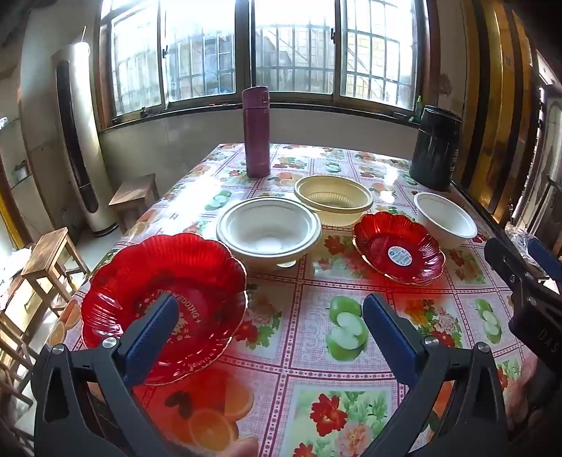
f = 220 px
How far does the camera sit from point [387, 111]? 48.2 inches
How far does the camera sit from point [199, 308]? 9.2 inches
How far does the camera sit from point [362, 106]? 48.7 inches
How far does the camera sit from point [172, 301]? 3.8 inches
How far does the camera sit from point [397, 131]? 46.8 inches
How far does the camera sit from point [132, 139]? 53.8 inches
